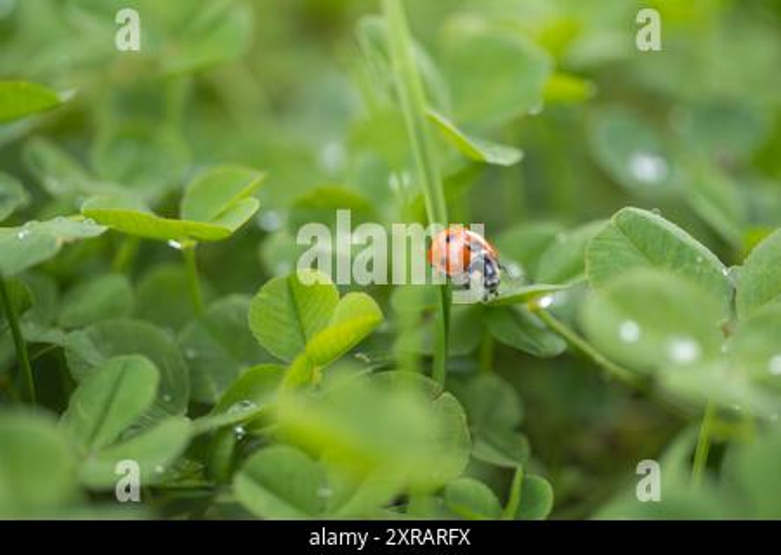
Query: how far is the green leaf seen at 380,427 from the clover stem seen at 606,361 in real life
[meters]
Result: 0.038
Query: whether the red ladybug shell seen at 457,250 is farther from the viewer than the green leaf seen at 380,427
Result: yes
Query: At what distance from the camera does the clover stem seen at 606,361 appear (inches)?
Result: 5.5
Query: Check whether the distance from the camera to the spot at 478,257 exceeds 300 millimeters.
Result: no
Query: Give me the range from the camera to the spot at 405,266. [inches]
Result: 5.5
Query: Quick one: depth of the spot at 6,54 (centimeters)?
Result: 18.2
